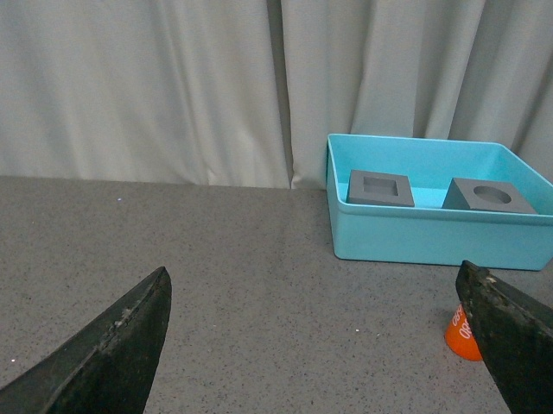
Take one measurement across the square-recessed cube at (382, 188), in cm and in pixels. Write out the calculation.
True span ≈ 9.2 cm
Edge pixels: (349, 186), (411, 191)
Span in pixels = √((411 - 349)² + (191 - 186)²) = 62 px
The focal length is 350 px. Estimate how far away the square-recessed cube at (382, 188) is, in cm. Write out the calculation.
Distance from the camera = focal length × true span / span in pixels = 350 × 9.2 / 62 = 51.9 cm
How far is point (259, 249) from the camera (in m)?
0.520
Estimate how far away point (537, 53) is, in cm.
55.0
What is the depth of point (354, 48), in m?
0.553
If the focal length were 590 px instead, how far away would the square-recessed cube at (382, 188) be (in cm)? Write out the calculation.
Distance from the camera = focal length × true span / span in pixels = 590 × 9.2 / 62 = 87.5 cm
